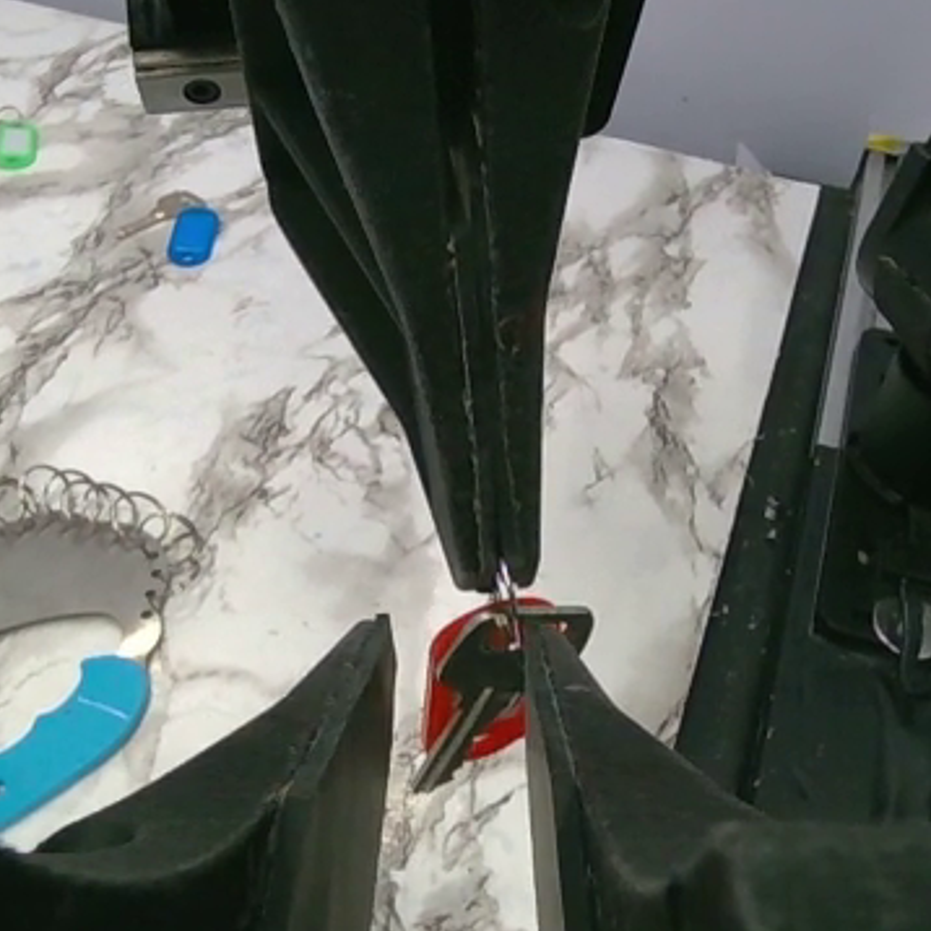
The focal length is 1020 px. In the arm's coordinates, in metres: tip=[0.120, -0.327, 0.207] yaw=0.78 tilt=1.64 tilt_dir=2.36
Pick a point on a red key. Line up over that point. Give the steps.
Red key: at (482, 680)
Going straight down, the gripper lands at: (455, 705)
Gap right in the picture ≈ 0.004 m
Gap up in the picture ≈ 0.003 m
Picture right, in the arm's axes = (cos(yaw), sin(yaw)) = (cos(0.78), sin(0.78)) = (0.711, 0.703)
Picture up, in the arm's axes = (-sin(yaw), cos(yaw)) = (-0.703, 0.711)
Move = gap right × picture right + gap up × picture up = 0.004 × (0.711, 0.703) + 0.003 × (-0.703, 0.711) = (0.001, 0.005) m
Goal = tip + move = (0.120, -0.327) + (0.001, 0.005) = (0.121, -0.322) m
Distance to move = √(0.001² + 0.005²) = 0.005 m
Lined up already (within 0.02 m)? 0.005 < 0.02, so yes
